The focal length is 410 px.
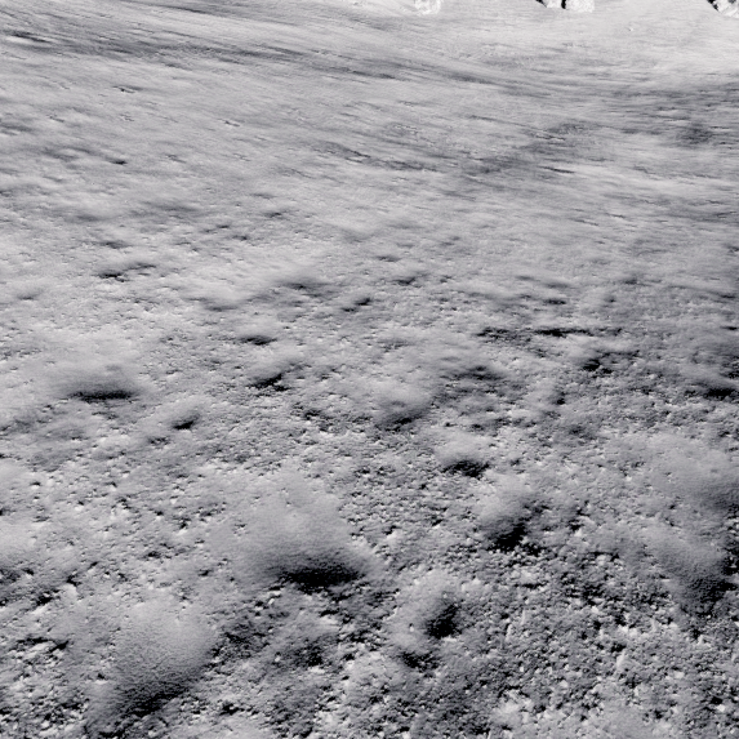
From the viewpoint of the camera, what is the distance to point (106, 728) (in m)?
3.55

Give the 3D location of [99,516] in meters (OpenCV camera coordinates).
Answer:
(-3.05, 1.66, 4.84)

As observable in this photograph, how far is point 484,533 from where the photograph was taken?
5.05m

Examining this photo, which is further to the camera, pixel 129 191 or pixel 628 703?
pixel 129 191

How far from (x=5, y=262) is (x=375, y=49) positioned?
36.9 m

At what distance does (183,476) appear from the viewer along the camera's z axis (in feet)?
17.3

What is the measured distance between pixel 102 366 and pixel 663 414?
355 inches

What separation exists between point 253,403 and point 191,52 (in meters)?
24.3

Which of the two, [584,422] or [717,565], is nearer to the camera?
[717,565]

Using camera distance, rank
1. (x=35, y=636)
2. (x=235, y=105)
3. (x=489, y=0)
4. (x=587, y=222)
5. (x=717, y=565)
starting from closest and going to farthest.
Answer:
(x=35, y=636) → (x=717, y=565) → (x=587, y=222) → (x=235, y=105) → (x=489, y=0)

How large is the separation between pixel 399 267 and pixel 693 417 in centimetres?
635

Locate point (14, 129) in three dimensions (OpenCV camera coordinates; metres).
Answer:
(-9.76, -6.63, 11.62)

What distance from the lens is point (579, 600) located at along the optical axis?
4491 millimetres

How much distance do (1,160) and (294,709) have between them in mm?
13412

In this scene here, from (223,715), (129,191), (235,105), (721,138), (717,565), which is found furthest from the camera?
(721,138)

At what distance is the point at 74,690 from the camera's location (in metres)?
3.72

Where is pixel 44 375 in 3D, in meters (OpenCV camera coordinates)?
(-4.76, 0.09, 6.25)

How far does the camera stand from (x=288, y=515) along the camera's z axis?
5.02m

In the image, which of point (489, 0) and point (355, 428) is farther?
point (489, 0)

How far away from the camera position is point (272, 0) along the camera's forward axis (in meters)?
46.3

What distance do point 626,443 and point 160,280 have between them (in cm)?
870

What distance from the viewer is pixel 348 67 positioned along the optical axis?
2548 centimetres

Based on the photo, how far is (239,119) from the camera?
15.1 m
